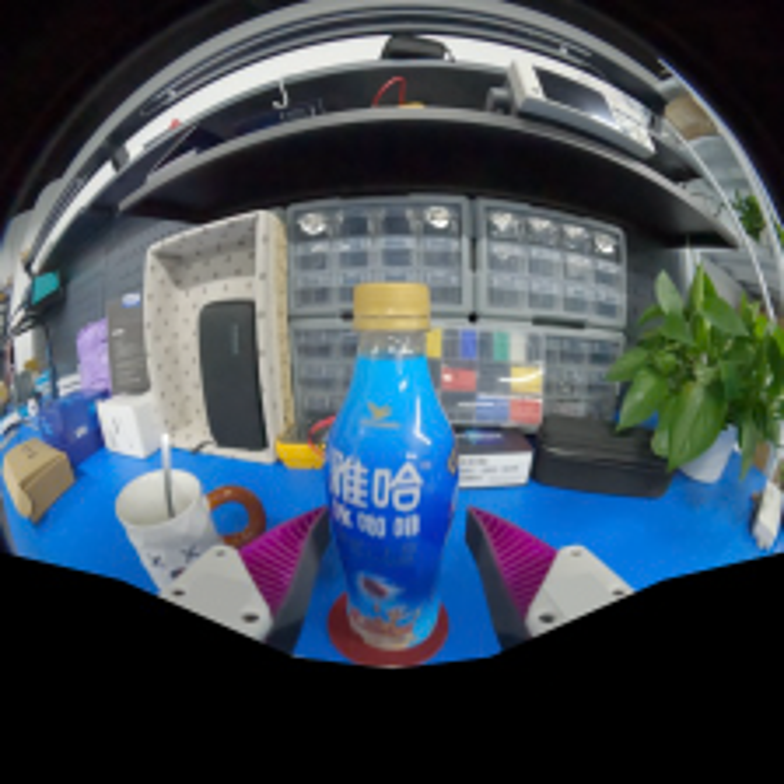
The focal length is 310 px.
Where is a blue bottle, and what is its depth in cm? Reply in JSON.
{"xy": [390, 449], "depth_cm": 10.9}
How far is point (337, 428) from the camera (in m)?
0.118
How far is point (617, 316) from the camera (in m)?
0.411
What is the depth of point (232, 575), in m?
0.076
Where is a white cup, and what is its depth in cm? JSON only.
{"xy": [166, 544], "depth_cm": 13.6}
